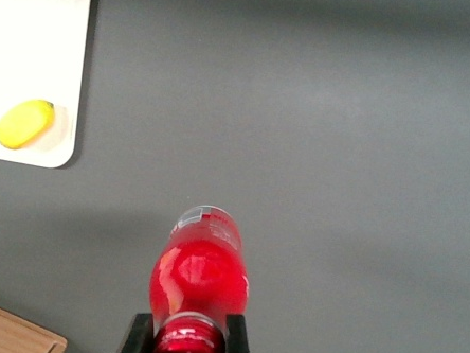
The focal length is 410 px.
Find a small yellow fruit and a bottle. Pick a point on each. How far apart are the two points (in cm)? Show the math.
Small yellow fruit: at (29, 119), depth ≈ 52.4 cm
Bottle: at (198, 280), depth ≈ 17.7 cm
Gap in the image plane ≈ 26.5 cm
Depth gap = 52.4 − 17.7 = 34.7 cm
Total distance = √(gap in the image plane² + depth gap²) = √(26.5² + 34.7²) = 43.7 cm
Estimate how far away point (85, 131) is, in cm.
57.1
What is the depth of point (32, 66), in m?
0.55
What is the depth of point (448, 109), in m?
0.56
